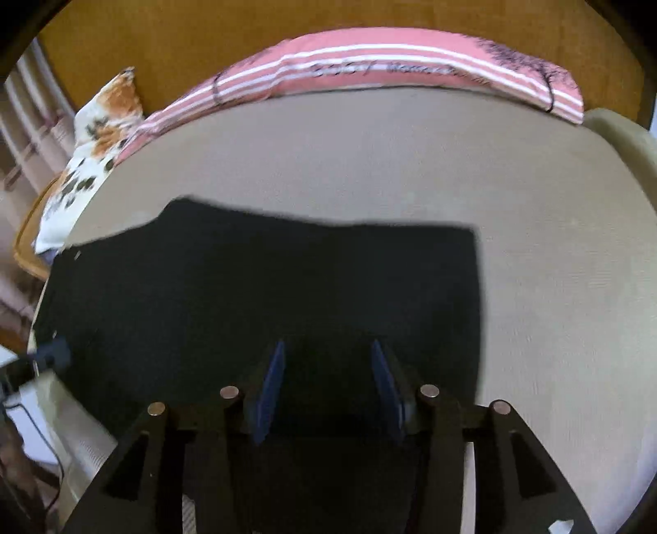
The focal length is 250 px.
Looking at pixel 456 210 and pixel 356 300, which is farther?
pixel 456 210

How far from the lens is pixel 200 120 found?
0.406 meters

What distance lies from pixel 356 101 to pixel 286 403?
1.248ft

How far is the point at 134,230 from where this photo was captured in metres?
0.250

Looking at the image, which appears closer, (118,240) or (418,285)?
(418,285)

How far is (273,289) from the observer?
0.168 m

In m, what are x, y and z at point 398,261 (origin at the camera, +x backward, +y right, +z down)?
(-0.165, 0.047, -0.011)

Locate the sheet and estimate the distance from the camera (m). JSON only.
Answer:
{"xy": [410, 156], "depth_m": 0.223}

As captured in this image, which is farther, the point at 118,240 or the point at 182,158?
the point at 182,158

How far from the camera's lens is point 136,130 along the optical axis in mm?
427

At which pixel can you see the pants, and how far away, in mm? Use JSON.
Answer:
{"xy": [287, 287], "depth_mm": 167}

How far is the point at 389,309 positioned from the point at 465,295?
0.052m

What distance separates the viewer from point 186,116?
1.319 ft

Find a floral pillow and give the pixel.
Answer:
[98,136]

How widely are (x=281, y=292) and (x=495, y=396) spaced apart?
0.495 ft

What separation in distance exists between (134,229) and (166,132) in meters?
0.360

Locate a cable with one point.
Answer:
(38, 430)

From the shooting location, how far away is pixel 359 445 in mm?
114

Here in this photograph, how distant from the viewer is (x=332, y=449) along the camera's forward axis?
11.5 centimetres

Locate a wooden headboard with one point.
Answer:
[184,37]

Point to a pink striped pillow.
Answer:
(390,54)

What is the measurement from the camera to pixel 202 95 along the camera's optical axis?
36.1cm

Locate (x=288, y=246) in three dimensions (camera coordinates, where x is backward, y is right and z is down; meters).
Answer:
(-0.183, -0.028, -0.023)
